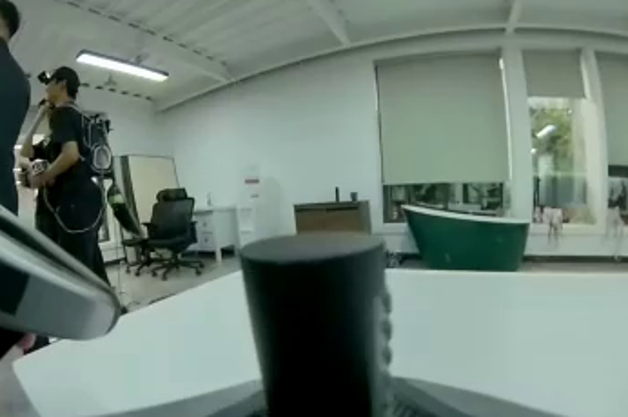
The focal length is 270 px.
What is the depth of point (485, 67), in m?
2.632
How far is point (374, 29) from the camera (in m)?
2.658
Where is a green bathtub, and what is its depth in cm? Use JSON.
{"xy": [449, 238], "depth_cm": 236.2}
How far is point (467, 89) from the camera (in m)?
2.756
